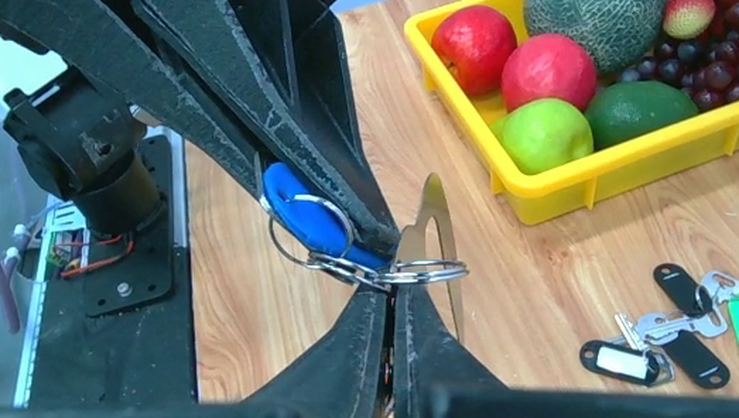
* **the spot at (287, 199) range from camera:** 12.9 centimeters
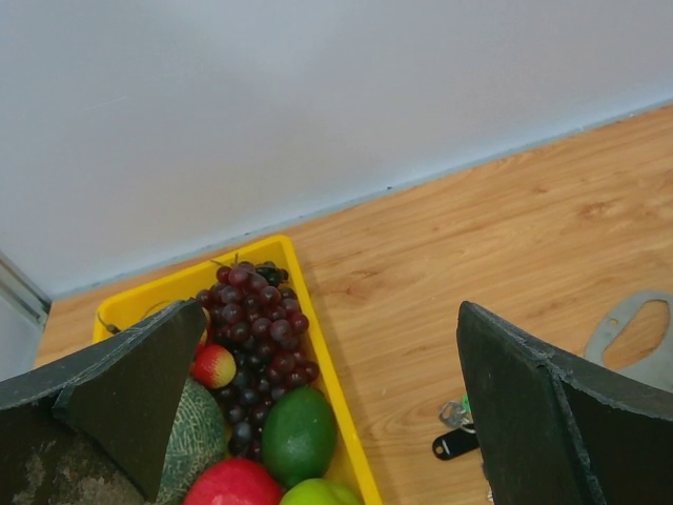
* **the spot at (362, 40) range from camera:** 53.9 centimeters
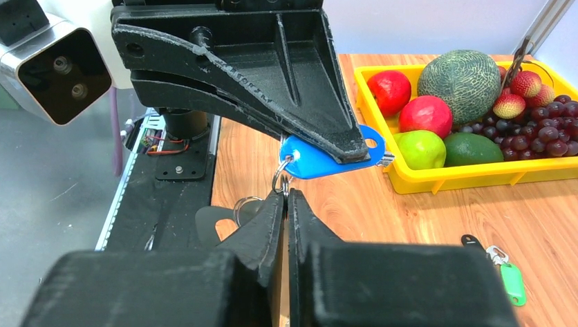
* **the spot at (179, 28) range from camera:** 13.7 centimeters
